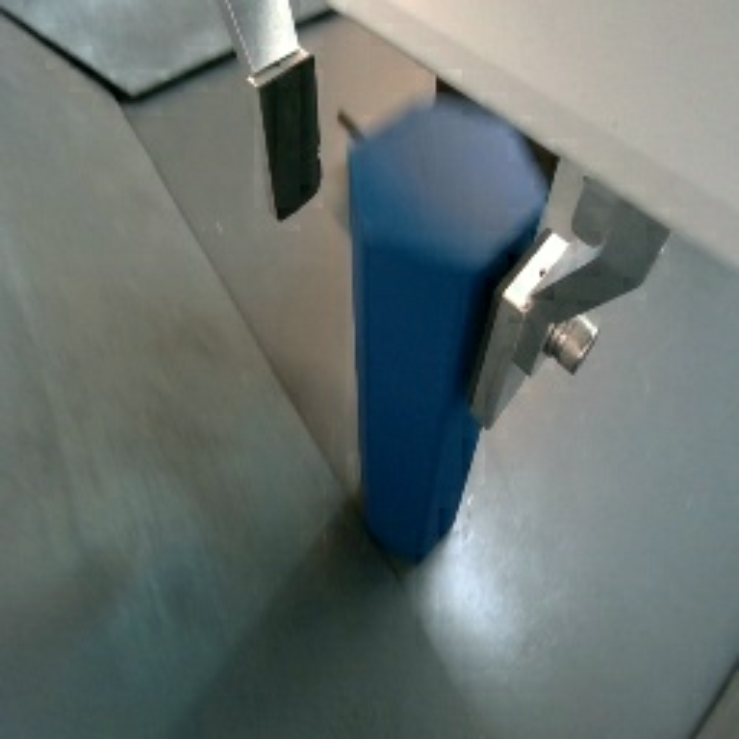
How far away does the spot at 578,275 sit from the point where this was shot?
94 millimeters or so.
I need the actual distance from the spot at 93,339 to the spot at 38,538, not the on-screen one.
Approximately 80 millimeters.
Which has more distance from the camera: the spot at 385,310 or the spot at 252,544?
The spot at 252,544, I'd say.
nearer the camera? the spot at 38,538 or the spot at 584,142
The spot at 584,142 sits closer.
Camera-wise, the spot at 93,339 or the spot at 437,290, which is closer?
Going with the spot at 437,290.
